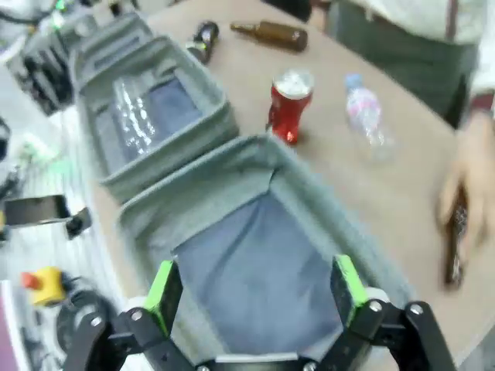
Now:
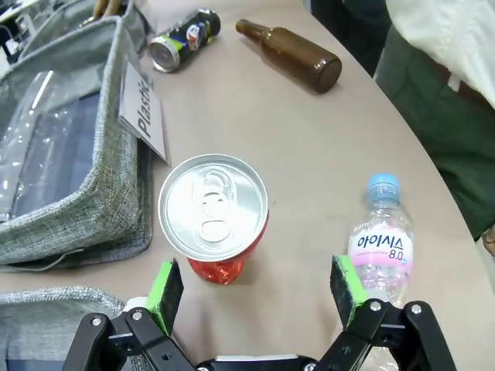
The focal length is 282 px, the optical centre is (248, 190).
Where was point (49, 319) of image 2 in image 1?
[201, 195]
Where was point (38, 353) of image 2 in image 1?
[195, 227]
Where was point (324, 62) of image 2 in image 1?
[296, 35]
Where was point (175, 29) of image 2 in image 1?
[195, 37]
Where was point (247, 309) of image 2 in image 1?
[309, 151]
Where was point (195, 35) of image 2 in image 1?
[208, 38]
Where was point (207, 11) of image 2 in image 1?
[208, 22]
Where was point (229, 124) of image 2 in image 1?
[256, 81]
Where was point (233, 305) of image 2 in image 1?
[302, 152]
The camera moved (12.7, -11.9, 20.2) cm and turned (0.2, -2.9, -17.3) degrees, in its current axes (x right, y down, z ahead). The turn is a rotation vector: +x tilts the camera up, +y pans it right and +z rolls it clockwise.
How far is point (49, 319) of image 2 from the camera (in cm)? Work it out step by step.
In image 1: (201, 195)
Lens distortion: too large to triangulate
Depth by eye ≈ 18.0 cm
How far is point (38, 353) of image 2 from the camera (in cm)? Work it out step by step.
In image 1: (195, 227)
Lens distortion: too large to triangulate
Depth by eye ≈ 17.2 cm
